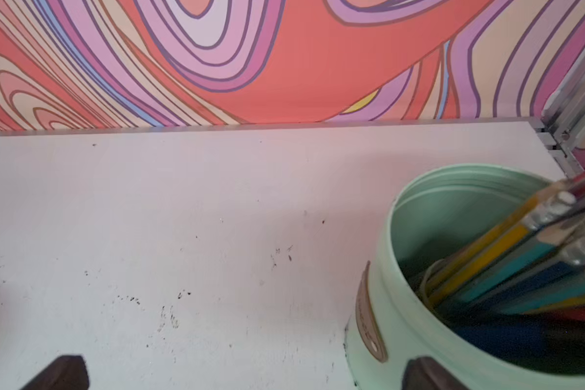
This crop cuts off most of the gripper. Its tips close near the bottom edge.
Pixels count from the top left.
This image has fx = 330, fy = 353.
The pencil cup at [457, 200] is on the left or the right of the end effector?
right

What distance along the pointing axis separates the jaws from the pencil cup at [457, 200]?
about 4.4 in

